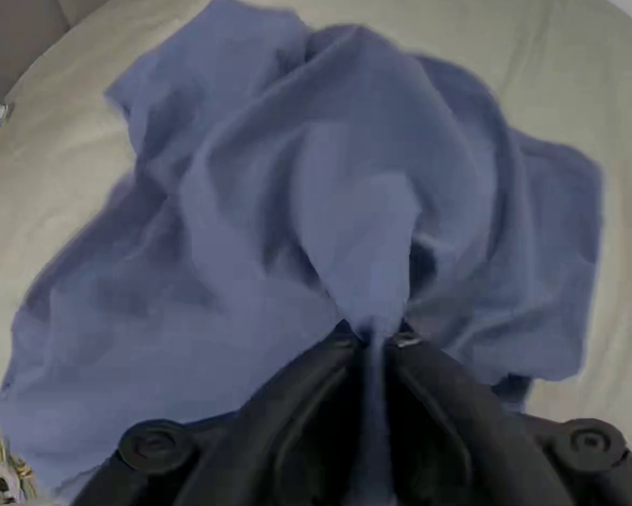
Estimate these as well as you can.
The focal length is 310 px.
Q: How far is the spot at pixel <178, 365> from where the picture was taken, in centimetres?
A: ~14.8 cm
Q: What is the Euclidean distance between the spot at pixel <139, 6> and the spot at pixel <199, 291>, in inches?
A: ~13.7 in
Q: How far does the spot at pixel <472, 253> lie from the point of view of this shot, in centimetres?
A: ~15.5 cm
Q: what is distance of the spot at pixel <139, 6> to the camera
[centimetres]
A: ~24.5 cm
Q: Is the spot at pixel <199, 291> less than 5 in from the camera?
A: no
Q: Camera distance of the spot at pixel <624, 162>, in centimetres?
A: ~16.6 cm
